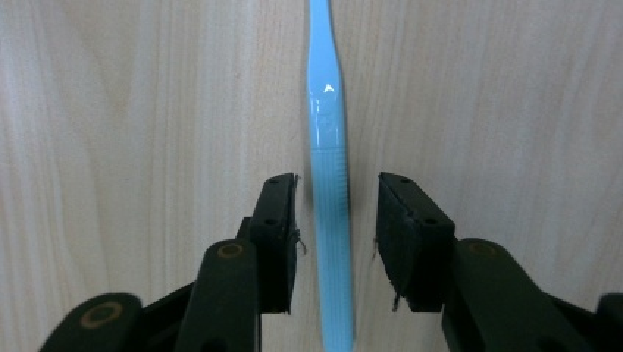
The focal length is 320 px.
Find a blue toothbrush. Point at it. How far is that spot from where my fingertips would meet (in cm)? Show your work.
Where the fingertips would meet: pixel (338, 197), depth ≈ 11.4 cm
Blue toothbrush: pixel (328, 147), depth ≈ 11.8 cm
Forward = object depth − fingertip depth = 11.8 − 11.4 = 0.4 cm
Right of the fingertips ≈ -0.3 cm
Down from the fingertips ≈ -1.8 cm
Total distance = √(forward² + right² + down²) = √(0.4² + (-0.3)² + (-1.8)²) = 1.9 cm
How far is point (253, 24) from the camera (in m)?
0.12
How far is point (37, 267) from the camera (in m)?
0.14
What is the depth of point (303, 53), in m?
0.12
